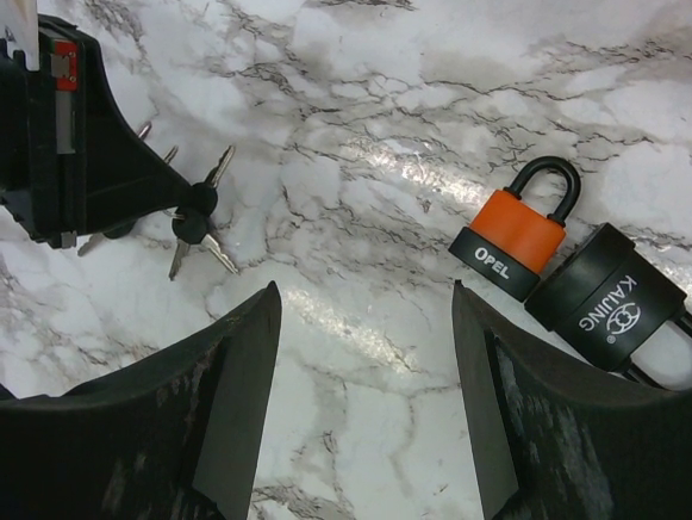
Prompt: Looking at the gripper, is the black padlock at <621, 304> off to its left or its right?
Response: Going by the photo, right.

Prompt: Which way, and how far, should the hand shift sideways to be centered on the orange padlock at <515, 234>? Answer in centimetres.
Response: Close to 7.1 cm to the right.

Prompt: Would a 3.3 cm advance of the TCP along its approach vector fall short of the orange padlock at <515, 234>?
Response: Yes

